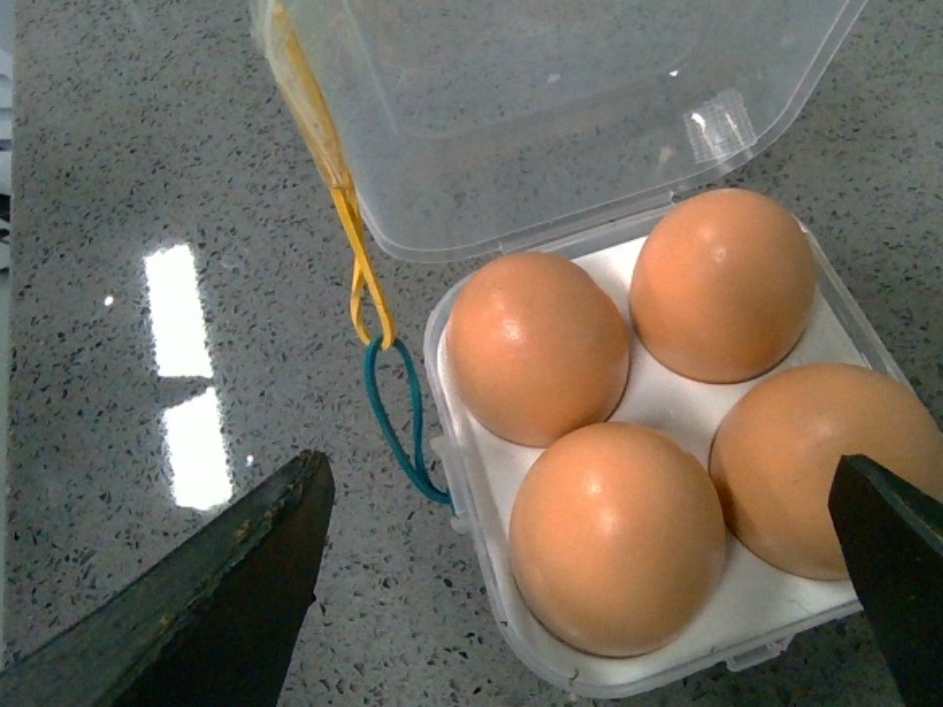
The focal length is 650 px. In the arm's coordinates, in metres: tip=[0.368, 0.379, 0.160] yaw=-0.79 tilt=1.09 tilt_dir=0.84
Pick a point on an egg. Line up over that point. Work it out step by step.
Egg: pixel (617, 539)
Going straight down, the gripper lands at: (570, 506)
Gap right in the image ≈ 0.008 m
Gap up in the image ≈ -0.006 m
Image right, in the arm's axes = (cos(yaw), sin(yaw)) = (cos(-0.79), sin(-0.79)) = (0.704, -0.710)
Image up, in the arm's axes = (-sin(yaw), cos(yaw)) = (0.710, 0.704)
Move = gap right × image right + gap up × image up = 0.008 × (0.704, -0.710) + (-0.006) × (0.710, 0.704) = (0.001, -0.010) m
Goal = tip + move = (0.368, 0.379) + (0.001, -0.010) = (0.369, 0.369) m
Distance to move = √(0.001² + (-0.010)²) = 0.010 m
Lined up already (within 0.02 m)? 0.010 < 0.02, so yes
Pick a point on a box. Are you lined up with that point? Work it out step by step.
Box: pixel (672, 401)
Going straight down, the gripper lands at: (570, 506)
Gap right in the image ≈ 0.024 m
Gap up in the image ≈ 0.030 m
Image right, in the arm's axes = (cos(yaw), sin(yaw)) = (cos(-0.79), sin(-0.79)) = (0.704, -0.710)
Image up, in the arm's axes = (-sin(yaw), cos(yaw)) = (0.710, 0.704)
Move = gap right × image right + gap up × image up = 0.024 × (0.704, -0.710) + 0.030 × (0.710, 0.704) = (0.038, 0.004) m
Goal = tip + move = (0.368, 0.379) + (0.038, 0.004) = (0.406, 0.383) m
Distance to move = √(0.038² + 0.004²) = 0.038 m
Lined up (within 0.02 m)? 0.038 ≥ 0.02, so no
